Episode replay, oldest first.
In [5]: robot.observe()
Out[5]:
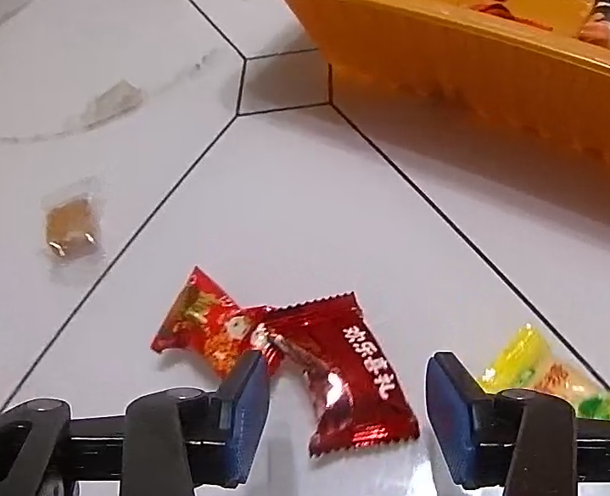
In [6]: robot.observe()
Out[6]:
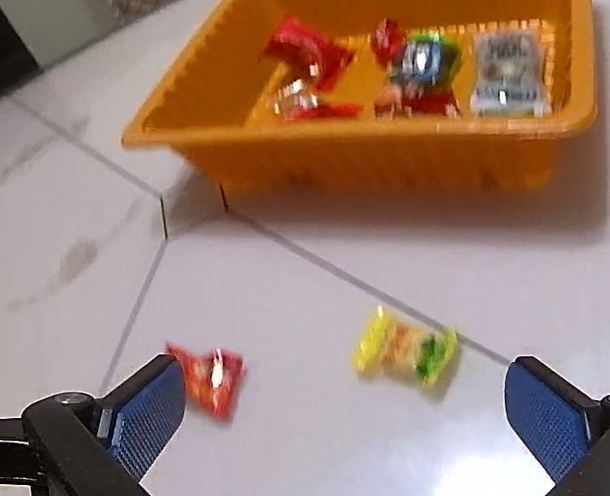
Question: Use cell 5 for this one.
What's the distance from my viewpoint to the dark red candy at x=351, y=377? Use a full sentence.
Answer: The dark red candy at x=351, y=377 lies at roughly 191mm from the camera.

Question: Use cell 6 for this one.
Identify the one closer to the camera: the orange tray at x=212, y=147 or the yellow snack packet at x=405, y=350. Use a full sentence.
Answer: In the depth comparison of the orange tray at x=212, y=147 and the yellow snack packet at x=405, y=350, the closer one is the yellow snack packet.

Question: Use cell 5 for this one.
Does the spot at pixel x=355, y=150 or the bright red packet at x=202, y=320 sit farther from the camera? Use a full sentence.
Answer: Of the spot at pixel x=355, y=150 and the bright red packet at x=202, y=320, the more remote from the camera is the spot at pixel x=355, y=150.

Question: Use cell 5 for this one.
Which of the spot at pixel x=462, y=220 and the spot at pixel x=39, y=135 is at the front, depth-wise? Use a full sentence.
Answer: Depth-wise, of the spot at pixel x=462, y=220 and the spot at pixel x=39, y=135, the nearer is the spot at pixel x=462, y=220.

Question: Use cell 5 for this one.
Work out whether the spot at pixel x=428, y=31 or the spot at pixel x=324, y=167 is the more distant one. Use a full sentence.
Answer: Depth comparison of the spot at pixel x=428, y=31 and the spot at pixel x=324, y=167: the farther is the spot at pixel x=324, y=167.

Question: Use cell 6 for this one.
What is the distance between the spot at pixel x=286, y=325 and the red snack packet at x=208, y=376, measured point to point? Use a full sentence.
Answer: The straight-line distance between the spot at pixel x=286, y=325 and the red snack packet at x=208, y=376 is 51mm.

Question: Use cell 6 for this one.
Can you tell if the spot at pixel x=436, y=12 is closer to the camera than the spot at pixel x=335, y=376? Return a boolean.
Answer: False

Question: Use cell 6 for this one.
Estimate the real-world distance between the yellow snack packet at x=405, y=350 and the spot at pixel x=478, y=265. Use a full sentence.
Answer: Between the yellow snack packet at x=405, y=350 and the spot at pixel x=478, y=265, the distance is 65mm.

